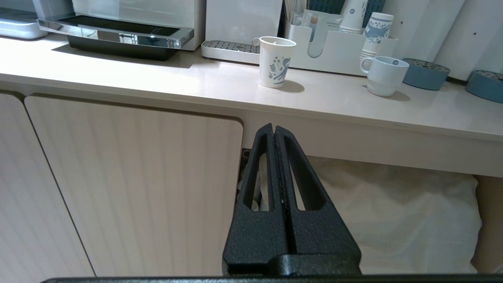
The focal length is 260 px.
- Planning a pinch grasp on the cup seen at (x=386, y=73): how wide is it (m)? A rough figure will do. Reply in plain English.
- Measured across, the cup seen at (x=386, y=73) comes to 0.09 m.
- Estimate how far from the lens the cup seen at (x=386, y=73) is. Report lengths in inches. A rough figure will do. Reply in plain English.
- Seen from the camera, the cup seen at (x=386, y=73) lies at a depth of 22 in.
